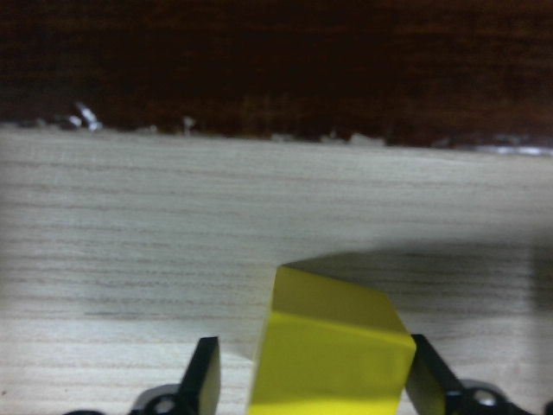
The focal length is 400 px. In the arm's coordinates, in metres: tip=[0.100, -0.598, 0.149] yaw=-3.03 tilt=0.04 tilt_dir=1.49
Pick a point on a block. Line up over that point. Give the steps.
Block: pixel (333, 349)
Going straight down, the gripper lands at: (309, 352)
Error right in the image ≈ 0.006 m
Error up in the image ≈ 0.015 m
Image right, in the arm's axes = (cos(yaw), sin(yaw)) = (cos(-3.03), sin(-3.03)) = (-0.994, -0.111)
Image up, in the arm's axes = (-sin(yaw), cos(yaw)) = (0.111, -0.994)
Move = error right × image right + error up × image up = 0.006 × (-0.994, -0.111) + 0.015 × (0.111, -0.994) = (-0.004, -0.016) m
Goal = tip + move = (0.100, -0.598) + (-0.004, -0.016) = (0.096, -0.614) m
Length of the move = √((-0.004)² + (-0.016)²) = 0.016 m
Lined up to begin with (within 0.02 m)? 0.016 < 0.02, so yes
